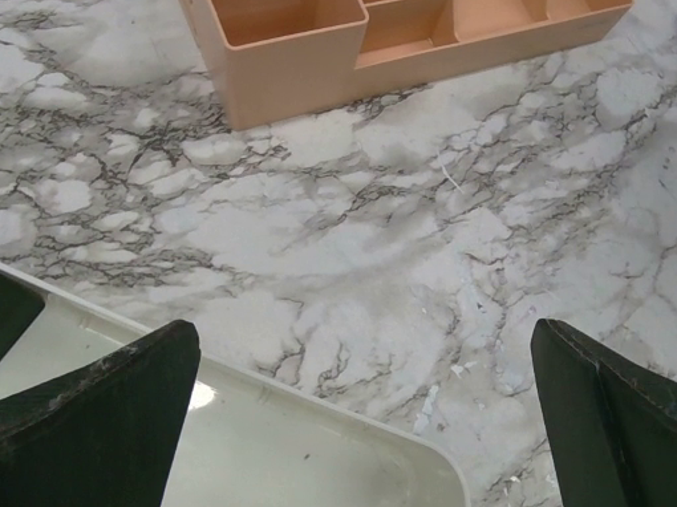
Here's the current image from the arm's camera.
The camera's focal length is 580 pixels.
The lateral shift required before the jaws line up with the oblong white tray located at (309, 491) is 4.2 cm to the left.
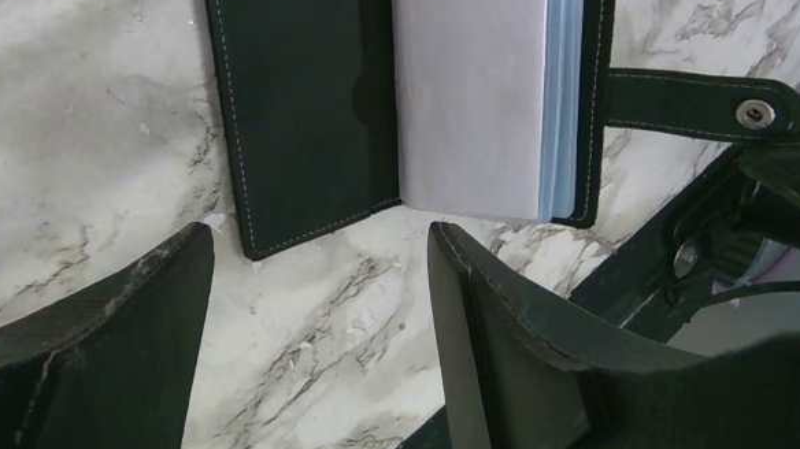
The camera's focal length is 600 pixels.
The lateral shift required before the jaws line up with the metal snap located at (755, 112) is 13.0 cm to the right.
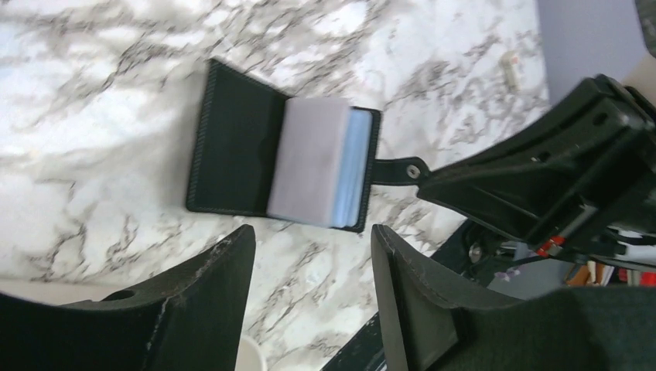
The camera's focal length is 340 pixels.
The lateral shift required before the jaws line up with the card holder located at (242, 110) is 5.7 cm to the left.
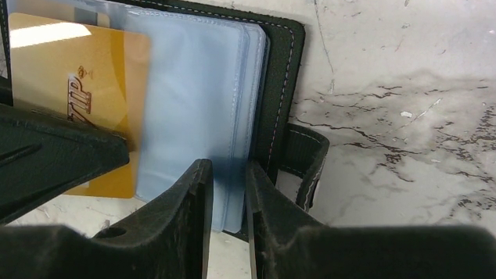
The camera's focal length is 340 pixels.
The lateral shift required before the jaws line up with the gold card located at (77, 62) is 6.4 cm to the left.
